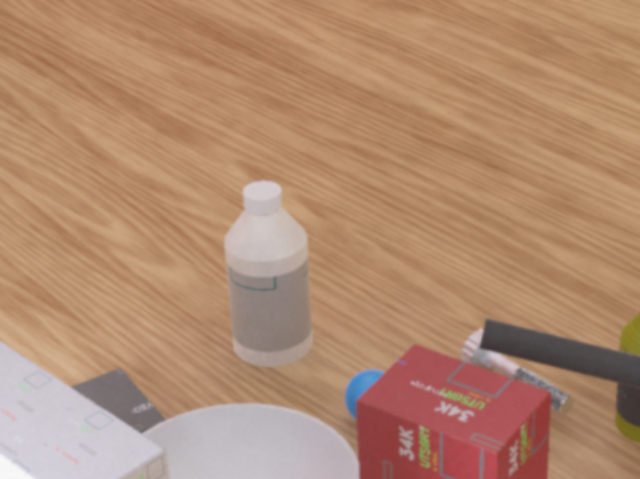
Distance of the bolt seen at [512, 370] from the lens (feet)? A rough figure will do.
It's roughly 4ft from the lens.
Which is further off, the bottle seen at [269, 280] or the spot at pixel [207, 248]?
The spot at pixel [207, 248], it's more distant.
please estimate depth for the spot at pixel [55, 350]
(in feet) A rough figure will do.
I'd say 4ft.
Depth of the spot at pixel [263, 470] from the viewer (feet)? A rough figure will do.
The camera is 4ft from the spot at pixel [263, 470].
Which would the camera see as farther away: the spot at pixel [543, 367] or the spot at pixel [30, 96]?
the spot at pixel [30, 96]
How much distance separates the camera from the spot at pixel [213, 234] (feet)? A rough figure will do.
Its depth is about 5ft.
